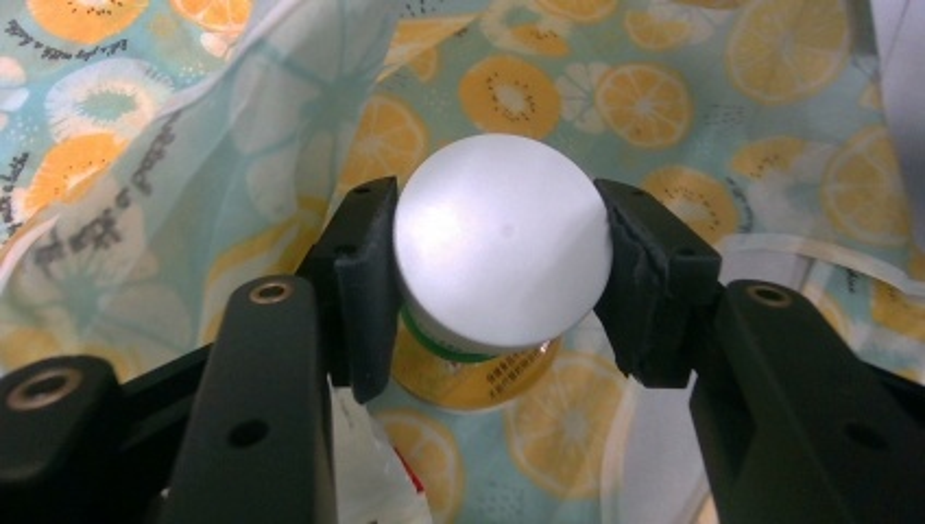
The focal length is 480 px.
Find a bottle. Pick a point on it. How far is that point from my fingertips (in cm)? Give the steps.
Where the fingertips would meet: at (483, 241), depth: about 10.8 cm
Bottle: at (498, 254), depth: about 7.7 cm
Ahead = object depth - fingertip depth = 7.7 - 10.8 = -3.1 cm
Right of the fingertips: about 0.1 cm
Down from the fingertips: about 0.3 cm
Distance = sqrt(ahead^2 + right^2 + down^2) = sqrt((-3.1)^2 + 0.1^2 + 0.3^2) = 3.1 cm
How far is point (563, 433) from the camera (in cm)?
17.6
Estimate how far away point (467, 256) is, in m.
0.077
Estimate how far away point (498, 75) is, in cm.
22.5
